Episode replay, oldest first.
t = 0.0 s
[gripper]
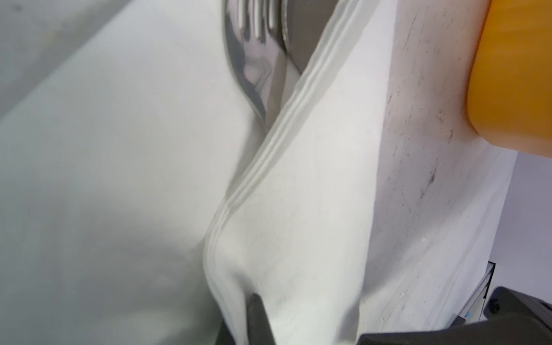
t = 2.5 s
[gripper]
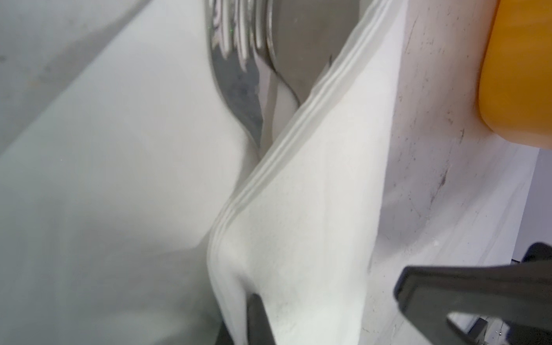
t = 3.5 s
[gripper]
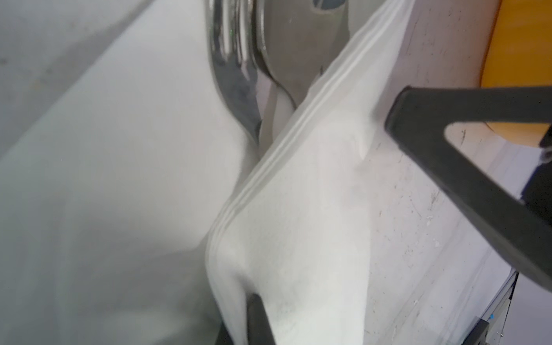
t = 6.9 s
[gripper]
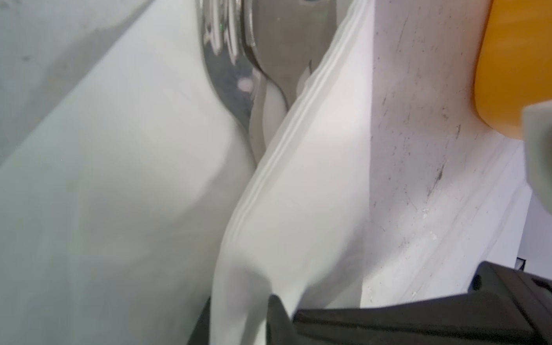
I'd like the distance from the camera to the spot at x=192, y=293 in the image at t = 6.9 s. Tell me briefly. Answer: Roughly 9.3 cm from the viewpoint.
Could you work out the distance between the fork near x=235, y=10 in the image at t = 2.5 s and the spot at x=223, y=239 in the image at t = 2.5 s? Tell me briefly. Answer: I get 6.3 cm.
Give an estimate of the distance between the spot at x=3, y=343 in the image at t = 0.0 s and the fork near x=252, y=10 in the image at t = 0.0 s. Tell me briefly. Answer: My estimate is 9.3 cm.
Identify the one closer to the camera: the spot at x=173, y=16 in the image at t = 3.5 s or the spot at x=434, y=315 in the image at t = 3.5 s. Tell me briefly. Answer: That would be the spot at x=173, y=16 in the image at t = 3.5 s.
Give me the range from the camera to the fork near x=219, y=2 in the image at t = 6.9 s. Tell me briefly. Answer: 7.5 cm or so.
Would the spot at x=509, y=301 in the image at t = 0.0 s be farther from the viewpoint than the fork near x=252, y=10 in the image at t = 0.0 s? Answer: Yep.
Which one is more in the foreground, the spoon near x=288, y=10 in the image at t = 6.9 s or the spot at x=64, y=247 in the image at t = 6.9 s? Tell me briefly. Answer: That's the spot at x=64, y=247 in the image at t = 6.9 s.
